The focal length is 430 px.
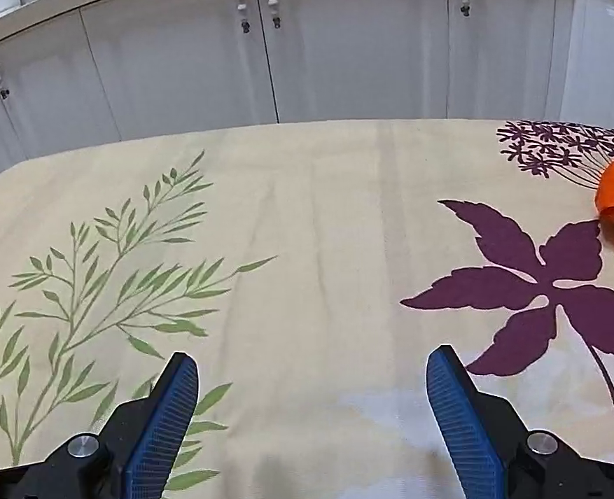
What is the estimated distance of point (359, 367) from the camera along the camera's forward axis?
0.165m

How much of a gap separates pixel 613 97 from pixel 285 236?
3.085 feet

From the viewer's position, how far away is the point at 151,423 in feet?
0.279

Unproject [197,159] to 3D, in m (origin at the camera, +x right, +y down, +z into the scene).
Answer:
(-0.083, -0.069, 0.316)

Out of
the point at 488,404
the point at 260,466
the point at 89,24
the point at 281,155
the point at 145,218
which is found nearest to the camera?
the point at 488,404

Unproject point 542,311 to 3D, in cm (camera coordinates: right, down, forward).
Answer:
(10.6, 2.8, 17.2)

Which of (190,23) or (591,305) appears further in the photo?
(190,23)

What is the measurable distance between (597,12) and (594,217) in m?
0.884

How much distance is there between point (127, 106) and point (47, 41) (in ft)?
0.957

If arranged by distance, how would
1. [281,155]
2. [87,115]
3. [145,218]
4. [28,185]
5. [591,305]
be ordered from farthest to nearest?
[87,115]
[28,185]
[281,155]
[145,218]
[591,305]

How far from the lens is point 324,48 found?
919 mm

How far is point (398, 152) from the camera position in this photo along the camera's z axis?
0.933 ft

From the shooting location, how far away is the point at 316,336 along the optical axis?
180 mm

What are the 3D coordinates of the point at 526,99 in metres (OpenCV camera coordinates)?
(0.587, -0.405, 0.996)

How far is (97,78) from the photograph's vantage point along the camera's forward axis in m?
0.926

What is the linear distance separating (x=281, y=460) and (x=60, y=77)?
1.123 meters

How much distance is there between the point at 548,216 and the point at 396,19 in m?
0.831

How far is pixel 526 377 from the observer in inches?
5.86

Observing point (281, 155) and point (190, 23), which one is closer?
point (281, 155)

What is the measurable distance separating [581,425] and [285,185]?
0.213 metres

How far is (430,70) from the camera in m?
0.957

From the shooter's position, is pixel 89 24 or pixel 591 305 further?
pixel 89 24

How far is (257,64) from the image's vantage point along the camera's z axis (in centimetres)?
93.8
